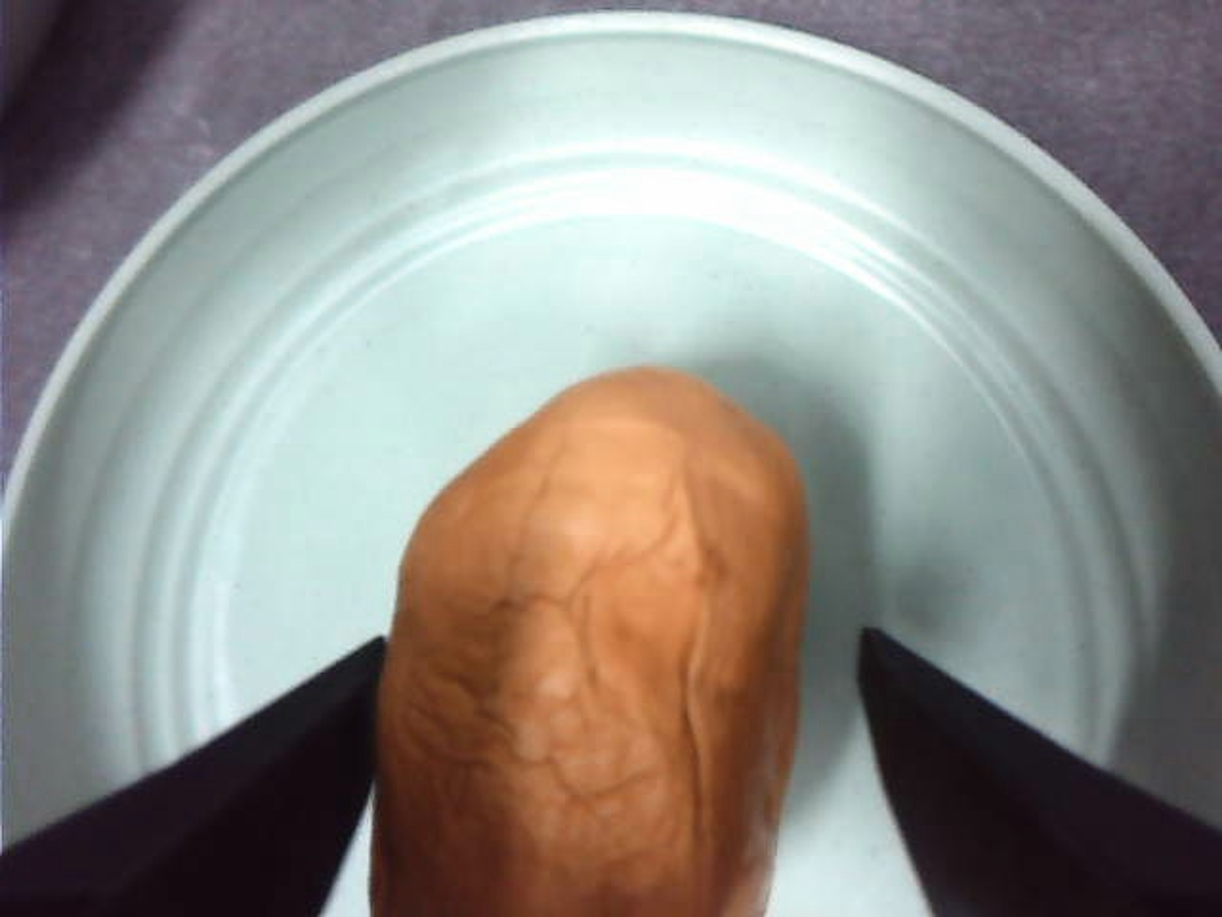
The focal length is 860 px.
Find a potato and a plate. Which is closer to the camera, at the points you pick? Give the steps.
Potato: at (587, 698), depth: about 8.5 cm
Plate: at (537, 205), depth: about 15.6 cm
Comparison: 8.5 < 15.6
Answer: potato
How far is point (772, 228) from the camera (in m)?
0.148
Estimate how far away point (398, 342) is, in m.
0.160
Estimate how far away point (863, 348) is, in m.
0.144
